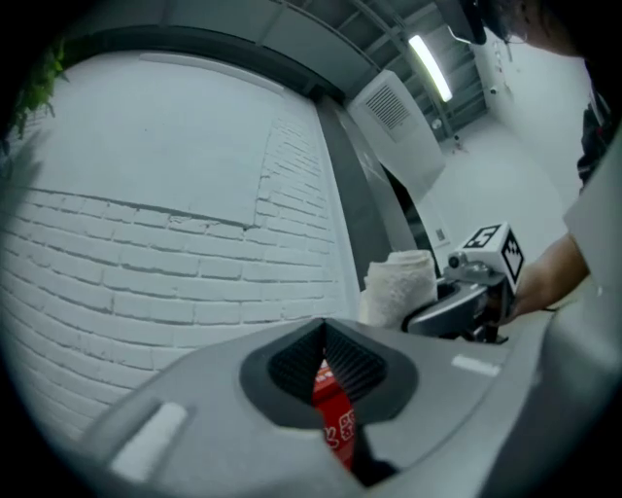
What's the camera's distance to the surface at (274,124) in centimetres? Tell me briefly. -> In this image, the depth of the surface at (274,124) is roughly 79.8 cm.
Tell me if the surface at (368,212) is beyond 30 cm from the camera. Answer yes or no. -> Yes.
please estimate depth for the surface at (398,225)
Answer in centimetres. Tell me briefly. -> From the lens, the surface at (398,225) is about 69.6 cm away.
